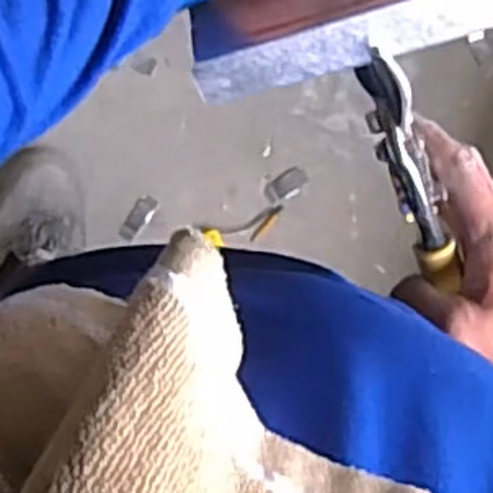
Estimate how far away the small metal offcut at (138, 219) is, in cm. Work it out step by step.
Edge pixels: (152, 197), (124, 241)
Physical span ≈ 7.8 cm
Apparent span = √((152 - 124)² + (241 - 197)²) = 52 px
Focal length ≈ 920 px
Distance from the camera = focal length · physical span / apparent span = 920 · 7.8 / 52 = 138.0 cm
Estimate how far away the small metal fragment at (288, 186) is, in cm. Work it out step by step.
Edge pixels: (266, 201), (304, 170)
Physical span ≈ 7.3 cm
Apparent span = √((304 - 266)² + (201 - 170)²) = 49 px
Distance from the camera = focal length · physical span / apparent span = 920 · 7.3 / 49 = 137.1 cm
